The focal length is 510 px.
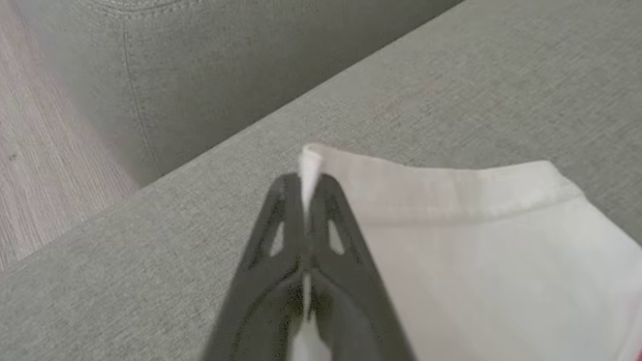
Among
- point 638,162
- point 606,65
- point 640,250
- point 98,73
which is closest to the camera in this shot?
point 640,250

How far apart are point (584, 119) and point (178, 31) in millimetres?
256

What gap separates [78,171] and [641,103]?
2.090 ft

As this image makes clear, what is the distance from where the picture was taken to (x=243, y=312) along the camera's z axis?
0.072 m

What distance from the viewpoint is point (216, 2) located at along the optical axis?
0.340 m

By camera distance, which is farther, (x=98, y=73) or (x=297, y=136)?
(x=98, y=73)

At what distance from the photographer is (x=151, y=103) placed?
0.366 metres

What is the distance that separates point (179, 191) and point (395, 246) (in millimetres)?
109

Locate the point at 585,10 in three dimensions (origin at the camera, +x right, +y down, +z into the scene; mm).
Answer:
(134, -86, 253)

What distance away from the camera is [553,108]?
21.7 centimetres

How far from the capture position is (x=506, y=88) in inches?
9.01

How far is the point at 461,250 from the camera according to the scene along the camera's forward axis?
0.171m

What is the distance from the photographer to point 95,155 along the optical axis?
664mm

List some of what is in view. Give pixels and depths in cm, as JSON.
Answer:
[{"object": "garment", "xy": [469, 268], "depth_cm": 16.9}]

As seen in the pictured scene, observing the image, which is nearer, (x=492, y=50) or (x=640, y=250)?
(x=640, y=250)

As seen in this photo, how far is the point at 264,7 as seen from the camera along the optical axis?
355 mm

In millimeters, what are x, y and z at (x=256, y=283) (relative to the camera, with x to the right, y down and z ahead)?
(-10, 16, 77)

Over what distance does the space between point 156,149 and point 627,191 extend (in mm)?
321
